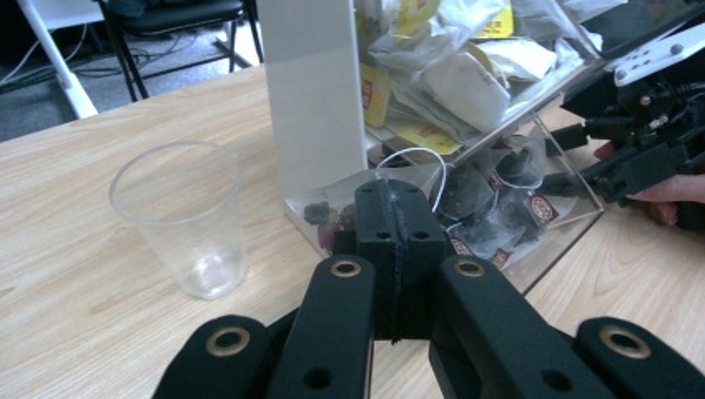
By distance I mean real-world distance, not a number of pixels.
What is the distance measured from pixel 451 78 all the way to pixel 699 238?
33.4cm

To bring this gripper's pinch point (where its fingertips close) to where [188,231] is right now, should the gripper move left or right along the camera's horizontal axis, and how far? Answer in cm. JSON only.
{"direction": "left", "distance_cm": 9.6}

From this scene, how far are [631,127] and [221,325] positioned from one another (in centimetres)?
37.3

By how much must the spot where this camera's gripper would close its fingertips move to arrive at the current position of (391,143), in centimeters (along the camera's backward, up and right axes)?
(-6.1, 3.5, 0.9)

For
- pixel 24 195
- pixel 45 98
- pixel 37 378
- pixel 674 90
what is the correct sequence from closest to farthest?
pixel 37 378 < pixel 674 90 < pixel 24 195 < pixel 45 98

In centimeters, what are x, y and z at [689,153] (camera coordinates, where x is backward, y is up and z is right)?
(-27.1, 3.5, 25.4)

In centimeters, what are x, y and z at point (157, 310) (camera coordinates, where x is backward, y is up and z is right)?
(-24.6, -7.5, -13.4)

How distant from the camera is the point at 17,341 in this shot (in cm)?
22.6

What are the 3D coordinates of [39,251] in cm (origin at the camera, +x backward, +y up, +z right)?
(-27.2, -4.0, -23.9)

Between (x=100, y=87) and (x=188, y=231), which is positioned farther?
(x=100, y=87)

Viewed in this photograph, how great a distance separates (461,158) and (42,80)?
1.98m

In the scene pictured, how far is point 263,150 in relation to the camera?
0.37 metres

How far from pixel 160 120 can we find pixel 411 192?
375 millimetres

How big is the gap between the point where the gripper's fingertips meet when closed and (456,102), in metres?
0.07

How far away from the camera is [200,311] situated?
24.7 centimetres

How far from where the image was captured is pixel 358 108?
0.16 meters

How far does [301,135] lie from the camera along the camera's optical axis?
8.67 inches

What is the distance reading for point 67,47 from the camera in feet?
5.27

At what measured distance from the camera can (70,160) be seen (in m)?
0.34

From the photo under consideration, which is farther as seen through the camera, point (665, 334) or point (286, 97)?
point (665, 334)

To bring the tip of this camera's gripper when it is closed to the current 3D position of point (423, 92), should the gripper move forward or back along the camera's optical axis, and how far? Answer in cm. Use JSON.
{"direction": "forward", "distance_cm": 4.4}

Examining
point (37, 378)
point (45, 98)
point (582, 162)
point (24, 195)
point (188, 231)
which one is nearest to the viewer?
point (188, 231)

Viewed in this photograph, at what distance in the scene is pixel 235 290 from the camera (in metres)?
0.26

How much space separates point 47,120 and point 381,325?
5.795 ft

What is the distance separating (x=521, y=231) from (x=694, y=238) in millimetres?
217

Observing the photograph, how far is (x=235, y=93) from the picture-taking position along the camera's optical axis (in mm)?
444
